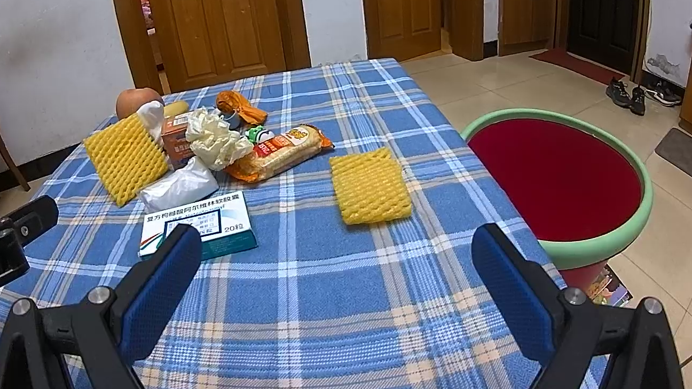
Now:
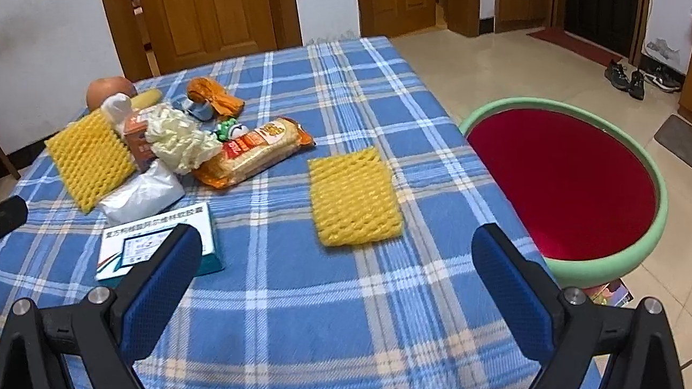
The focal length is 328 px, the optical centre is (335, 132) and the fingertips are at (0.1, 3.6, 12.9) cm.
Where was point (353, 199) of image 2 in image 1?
[370, 186]
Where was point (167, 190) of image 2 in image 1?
[203, 183]
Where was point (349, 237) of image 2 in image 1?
[367, 215]
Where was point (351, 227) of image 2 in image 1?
[368, 207]
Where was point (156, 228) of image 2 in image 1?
[196, 212]
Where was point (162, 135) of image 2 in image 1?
[201, 134]
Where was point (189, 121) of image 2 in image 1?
[226, 123]
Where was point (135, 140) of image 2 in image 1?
[172, 140]
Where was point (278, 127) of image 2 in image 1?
[302, 132]
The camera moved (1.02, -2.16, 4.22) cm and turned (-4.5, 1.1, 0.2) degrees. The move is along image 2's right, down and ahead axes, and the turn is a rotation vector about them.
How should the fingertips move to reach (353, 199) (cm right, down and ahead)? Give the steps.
Match in image 1: (370, 186)
Lens distortion: small
With the camera's turn undone = (370, 186) rotated by (4.5, -1.1, -0.2) degrees = (363, 160)
Disparity in y = 160 - 199 = -39 px
Pixels from centre = 160 - 132 = 28 px
Depth = (focal length * move down - pixels from centre * move ahead) / disparity = (328 * (-2.16) - 28 * 4.22) / (-39) = (-708.48 - 118.16) / (-39) = -826.64 / (-39) = 21.2 cm
Right of the camera = (x - centre x) * depth / focal length = (353 - 335) * 21.2 / 328 = 1.2 cm
Down from the camera = (y - centre y) * depth / focal length = (199 - 132) * 21.2 / 328 = 4.3 cm
Offset = (right, down, depth) - fingertips = (1.2, 4.3, 21.2) - (0.1, 3.6, 12.9) = (1.1, 0.7, 8.3) cm
Between the fingers? no
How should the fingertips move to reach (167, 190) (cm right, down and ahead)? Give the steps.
Match in image 1: (203, 183)
Lens distortion: too large to triangulate
Estimated depth ≈ 23.3 cm
Right of the camera ≈ -13.3 cm
Down from the camera ≈ 4.5 cm
Offset = (right, down, depth) - fingertips = (-13.3, 4.5, 23.3) - (0.1, 3.6, 12.9) = (-13.4, 0.9, 10.4) cm
Between the fingers? no
